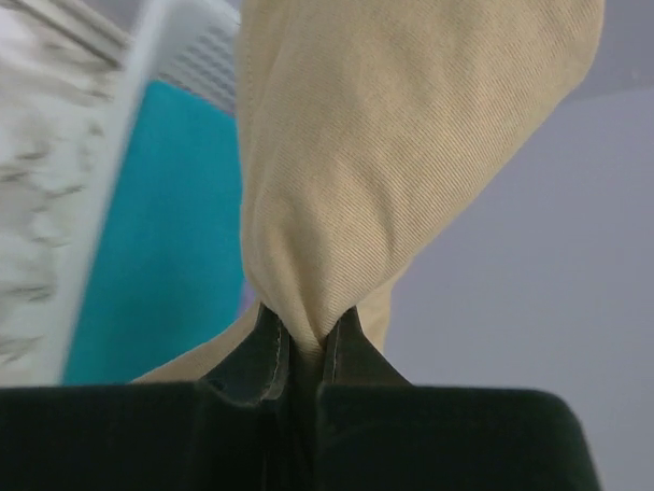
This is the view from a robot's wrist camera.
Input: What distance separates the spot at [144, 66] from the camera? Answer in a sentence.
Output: From the viewpoint of this photo, the spot at [144, 66] is 262 mm away.
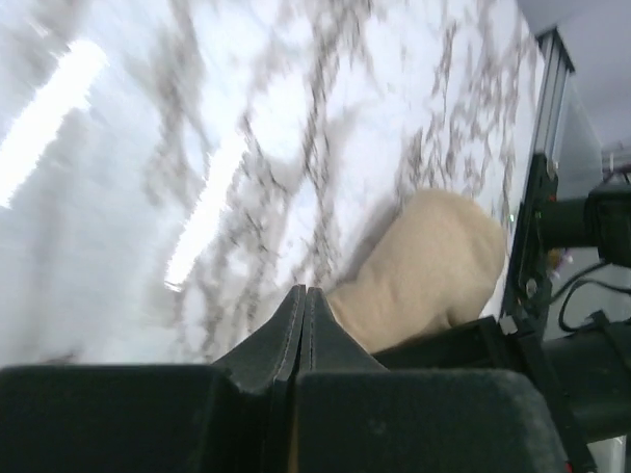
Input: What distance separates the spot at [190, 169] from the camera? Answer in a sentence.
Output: From the viewpoint of this photo, the spot at [190, 169] is 217 mm away.
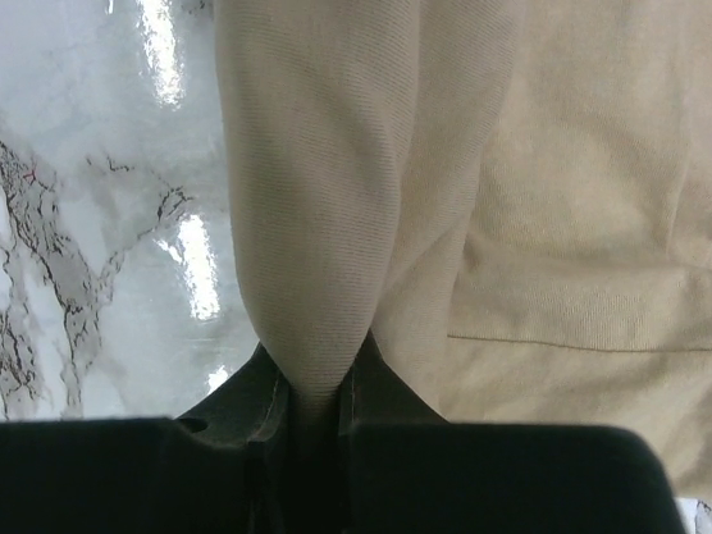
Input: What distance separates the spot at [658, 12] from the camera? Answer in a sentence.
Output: From the viewpoint of this photo, the spot at [658, 12] is 149 mm away.
